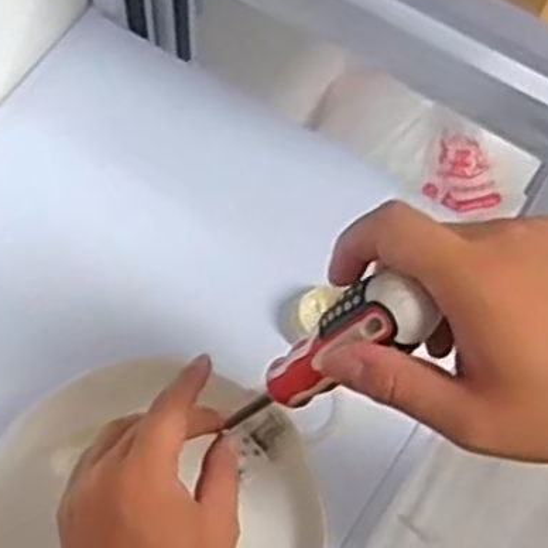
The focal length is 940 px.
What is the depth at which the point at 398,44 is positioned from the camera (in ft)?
2.160

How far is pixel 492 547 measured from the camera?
1553 mm

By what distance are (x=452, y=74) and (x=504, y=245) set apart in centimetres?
31.5

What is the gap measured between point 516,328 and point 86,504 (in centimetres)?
23.2

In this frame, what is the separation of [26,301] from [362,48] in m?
0.304

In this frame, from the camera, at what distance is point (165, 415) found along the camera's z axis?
47.1cm

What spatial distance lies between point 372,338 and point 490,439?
5.8 cm

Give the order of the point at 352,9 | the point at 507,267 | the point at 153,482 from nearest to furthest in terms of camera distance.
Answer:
the point at 507,267
the point at 153,482
the point at 352,9

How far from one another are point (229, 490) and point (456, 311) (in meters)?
0.186

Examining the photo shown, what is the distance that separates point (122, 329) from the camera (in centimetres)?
70.4

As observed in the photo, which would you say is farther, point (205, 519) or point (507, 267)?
point (205, 519)

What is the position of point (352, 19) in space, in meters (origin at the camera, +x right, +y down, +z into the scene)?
(0.053, -0.174, 0.663)

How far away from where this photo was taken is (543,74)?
0.654m

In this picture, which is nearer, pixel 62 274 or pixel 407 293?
pixel 407 293

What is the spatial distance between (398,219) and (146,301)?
0.374 metres

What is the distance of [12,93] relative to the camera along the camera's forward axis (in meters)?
0.737

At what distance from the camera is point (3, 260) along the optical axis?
2.299 ft

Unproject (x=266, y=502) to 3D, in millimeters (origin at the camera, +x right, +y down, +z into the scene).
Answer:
(-5, 138, 564)

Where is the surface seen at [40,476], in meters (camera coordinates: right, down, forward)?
(-0.141, 0.122, 0.555)

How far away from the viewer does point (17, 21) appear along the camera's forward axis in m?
0.715

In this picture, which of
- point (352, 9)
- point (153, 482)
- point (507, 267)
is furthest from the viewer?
point (352, 9)

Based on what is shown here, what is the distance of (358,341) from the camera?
37.3cm
